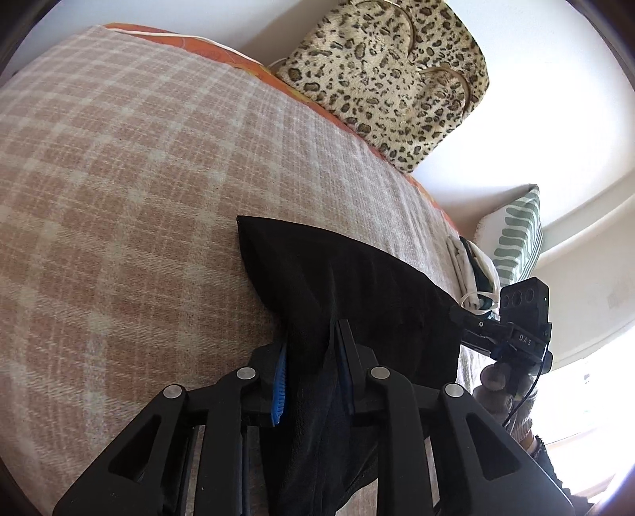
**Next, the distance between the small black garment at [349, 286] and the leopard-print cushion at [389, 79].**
41 centimetres

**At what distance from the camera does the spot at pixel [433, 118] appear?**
40 centimetres

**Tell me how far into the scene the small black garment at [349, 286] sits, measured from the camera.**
16 centimetres

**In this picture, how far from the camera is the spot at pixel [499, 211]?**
74 centimetres

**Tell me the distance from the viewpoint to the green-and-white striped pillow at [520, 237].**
69 centimetres

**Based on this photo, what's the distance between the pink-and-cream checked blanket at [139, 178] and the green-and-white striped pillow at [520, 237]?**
107 centimetres

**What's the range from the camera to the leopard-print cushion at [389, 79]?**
34 centimetres

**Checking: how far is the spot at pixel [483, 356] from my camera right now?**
43 centimetres

